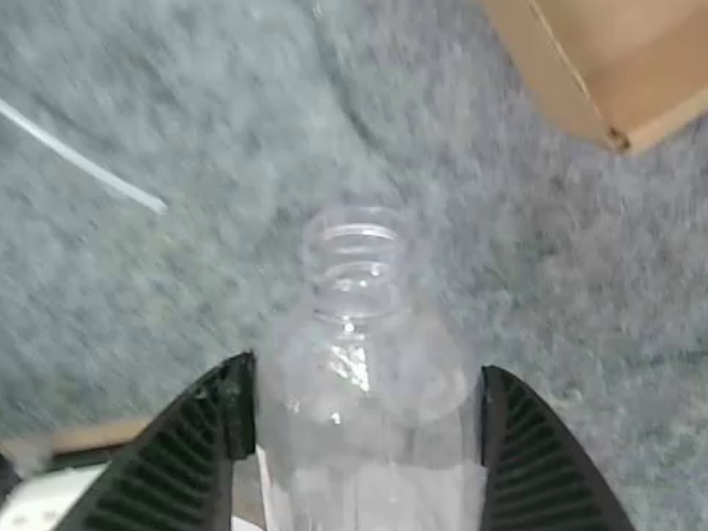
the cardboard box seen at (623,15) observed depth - 19.3 cm
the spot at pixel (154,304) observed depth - 21.6 cm
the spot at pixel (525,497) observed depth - 9.5 cm
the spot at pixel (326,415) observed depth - 12.8 cm
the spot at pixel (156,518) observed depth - 9.1 cm
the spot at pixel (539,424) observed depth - 11.2 cm
